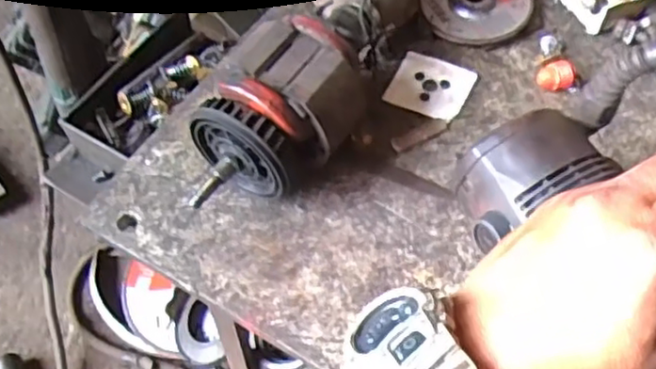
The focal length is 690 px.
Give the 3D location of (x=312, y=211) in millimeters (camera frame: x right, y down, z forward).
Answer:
(-10, 18, 471)

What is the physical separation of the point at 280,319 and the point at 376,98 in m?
0.188

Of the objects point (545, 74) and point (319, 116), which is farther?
point (545, 74)

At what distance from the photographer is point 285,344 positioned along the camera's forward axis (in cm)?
42.2

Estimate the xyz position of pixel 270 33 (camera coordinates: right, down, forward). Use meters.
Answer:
(-0.038, -0.099, 0.449)

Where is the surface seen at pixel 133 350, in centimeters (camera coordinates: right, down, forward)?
(-20.1, 17.1, 70.6)

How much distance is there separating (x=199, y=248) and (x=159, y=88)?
0.160 m

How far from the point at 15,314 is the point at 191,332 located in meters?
0.216

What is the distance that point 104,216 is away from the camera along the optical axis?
46.7cm

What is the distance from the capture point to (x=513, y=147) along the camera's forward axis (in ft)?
1.261

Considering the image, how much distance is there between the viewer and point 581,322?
0.872ft

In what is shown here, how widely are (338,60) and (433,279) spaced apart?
0.154 m

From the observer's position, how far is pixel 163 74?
554 mm

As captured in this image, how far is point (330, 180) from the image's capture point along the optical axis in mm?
484

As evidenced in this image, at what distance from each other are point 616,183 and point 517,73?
276 millimetres

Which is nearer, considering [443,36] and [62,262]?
[443,36]

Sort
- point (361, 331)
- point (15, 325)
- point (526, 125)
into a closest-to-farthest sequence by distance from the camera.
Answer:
point (361, 331), point (526, 125), point (15, 325)

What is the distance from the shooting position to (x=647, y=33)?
21.57 inches

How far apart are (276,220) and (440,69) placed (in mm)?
183

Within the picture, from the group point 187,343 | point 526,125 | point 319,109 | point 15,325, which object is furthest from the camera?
point 15,325

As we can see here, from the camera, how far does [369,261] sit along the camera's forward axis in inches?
17.79

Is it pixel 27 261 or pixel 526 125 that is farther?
pixel 27 261

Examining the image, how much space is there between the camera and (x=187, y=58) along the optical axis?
1.874 ft
